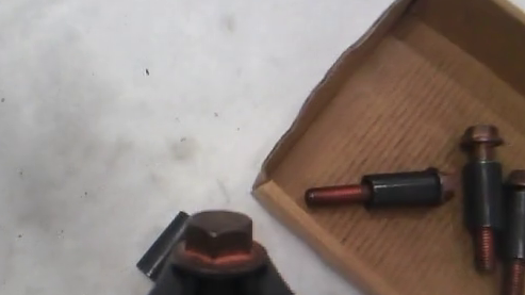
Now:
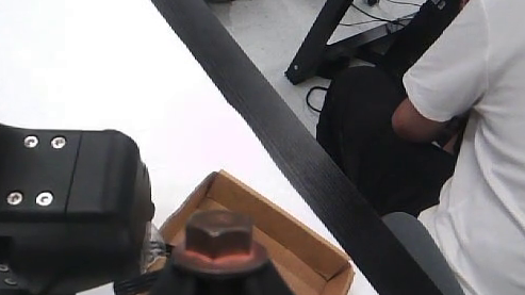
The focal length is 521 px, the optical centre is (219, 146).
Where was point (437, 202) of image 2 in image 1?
out of view
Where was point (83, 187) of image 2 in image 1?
moved
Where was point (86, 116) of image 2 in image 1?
out of view
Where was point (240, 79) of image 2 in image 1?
out of view
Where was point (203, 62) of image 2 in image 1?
out of view
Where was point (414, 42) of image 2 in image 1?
out of view
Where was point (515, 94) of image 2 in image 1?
out of view
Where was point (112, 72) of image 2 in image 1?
out of view
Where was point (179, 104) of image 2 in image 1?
out of view
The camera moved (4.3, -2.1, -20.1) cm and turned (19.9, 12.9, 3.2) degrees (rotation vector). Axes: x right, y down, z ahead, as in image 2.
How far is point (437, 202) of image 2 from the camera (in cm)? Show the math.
Same point in image 1: out of view, so can't triangulate
Depth by eye ≈ 83.4 cm
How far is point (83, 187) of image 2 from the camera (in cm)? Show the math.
Same point in image 1: it moved, so can't triangulate
Depth by eye ≈ 20.6 cm
